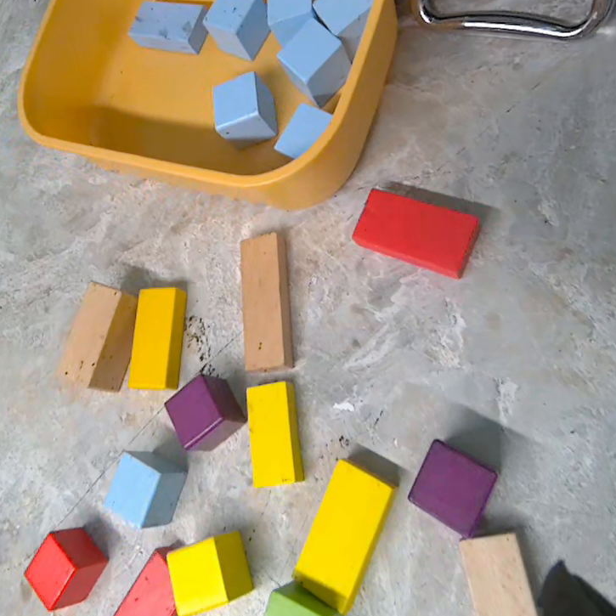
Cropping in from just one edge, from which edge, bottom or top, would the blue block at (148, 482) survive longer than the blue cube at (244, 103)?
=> top
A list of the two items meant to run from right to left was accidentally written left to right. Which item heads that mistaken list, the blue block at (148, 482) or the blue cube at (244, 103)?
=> the blue block
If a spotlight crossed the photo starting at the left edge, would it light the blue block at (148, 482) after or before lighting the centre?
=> before
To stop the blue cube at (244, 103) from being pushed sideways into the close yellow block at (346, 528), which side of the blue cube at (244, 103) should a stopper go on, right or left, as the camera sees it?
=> right
